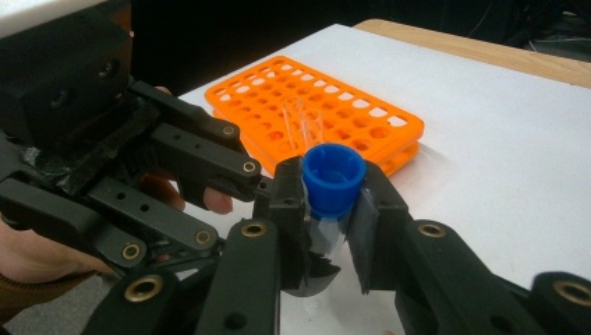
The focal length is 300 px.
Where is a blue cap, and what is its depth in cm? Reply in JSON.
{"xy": [335, 168], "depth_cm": 10.3}
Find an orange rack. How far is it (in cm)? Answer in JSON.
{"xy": [364, 123], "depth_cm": 28.3}
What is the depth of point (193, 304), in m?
0.061
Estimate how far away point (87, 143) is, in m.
0.120
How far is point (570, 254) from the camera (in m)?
0.205
